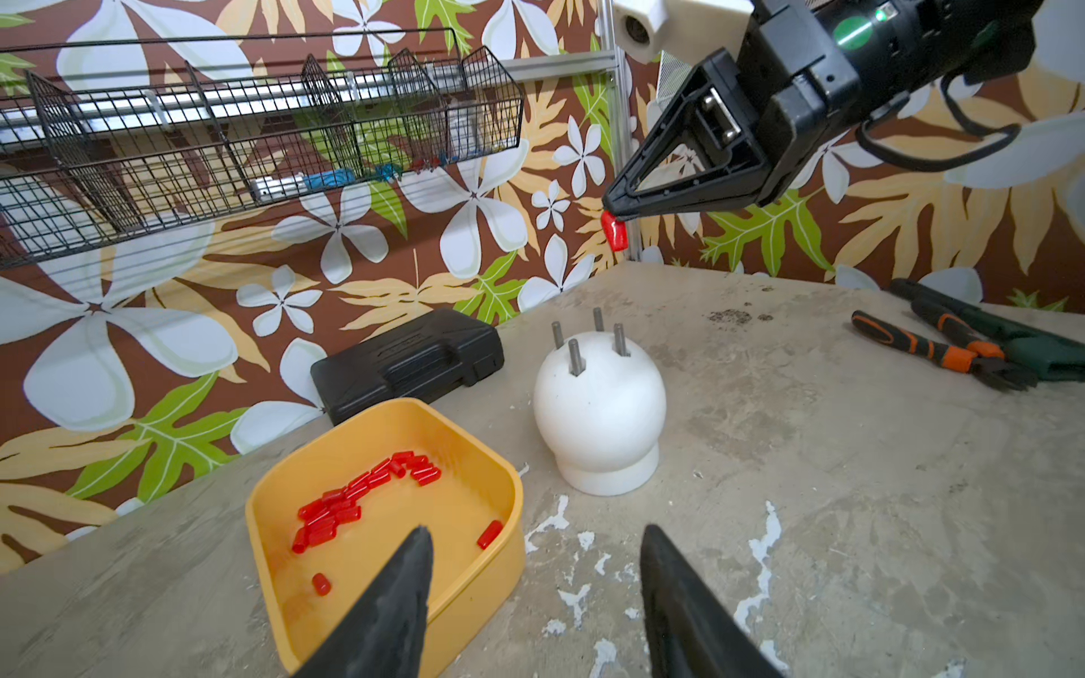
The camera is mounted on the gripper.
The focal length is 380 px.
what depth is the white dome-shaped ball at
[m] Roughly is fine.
0.29 m

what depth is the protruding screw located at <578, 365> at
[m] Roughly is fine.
0.30 m

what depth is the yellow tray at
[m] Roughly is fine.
0.35 m

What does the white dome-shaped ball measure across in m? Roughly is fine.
0.11 m

